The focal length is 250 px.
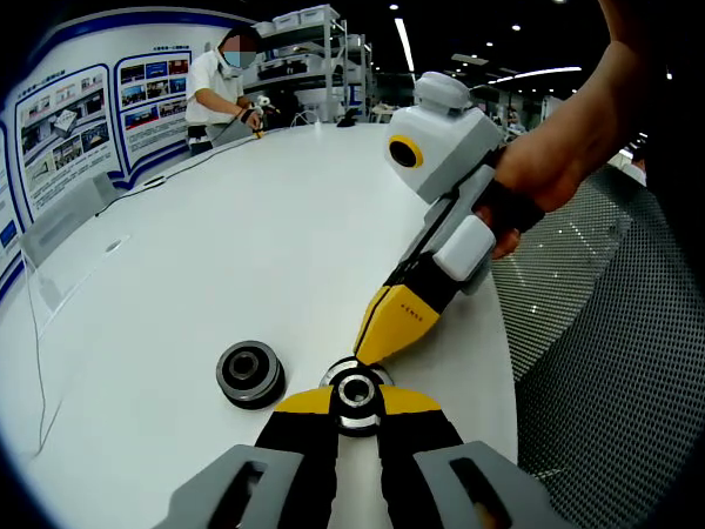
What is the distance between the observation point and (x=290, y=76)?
1.804m

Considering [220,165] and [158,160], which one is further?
[158,160]

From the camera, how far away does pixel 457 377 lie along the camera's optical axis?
0.461 feet

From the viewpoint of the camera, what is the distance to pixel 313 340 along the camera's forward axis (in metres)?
0.171

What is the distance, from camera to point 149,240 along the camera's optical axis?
30.9cm

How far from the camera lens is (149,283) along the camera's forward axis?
0.729 feet

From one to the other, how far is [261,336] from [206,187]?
0.480 metres

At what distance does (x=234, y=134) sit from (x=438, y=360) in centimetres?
169.1

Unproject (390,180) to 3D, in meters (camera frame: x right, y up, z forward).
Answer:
(0.071, 0.156, 0.440)

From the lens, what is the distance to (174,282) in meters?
0.223

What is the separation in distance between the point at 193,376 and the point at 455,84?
0.275m

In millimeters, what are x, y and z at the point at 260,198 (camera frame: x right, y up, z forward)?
(-157, 114, 393)

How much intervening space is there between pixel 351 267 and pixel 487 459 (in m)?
0.201

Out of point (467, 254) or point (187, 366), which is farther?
point (187, 366)

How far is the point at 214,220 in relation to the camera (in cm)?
33.8

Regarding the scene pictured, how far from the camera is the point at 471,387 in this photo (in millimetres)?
133

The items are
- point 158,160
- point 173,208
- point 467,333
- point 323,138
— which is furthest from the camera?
point 158,160

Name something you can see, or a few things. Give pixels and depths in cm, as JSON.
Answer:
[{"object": "wheel", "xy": [356, 390], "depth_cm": 12.1}, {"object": "person", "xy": [225, 86], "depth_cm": 106.8}]
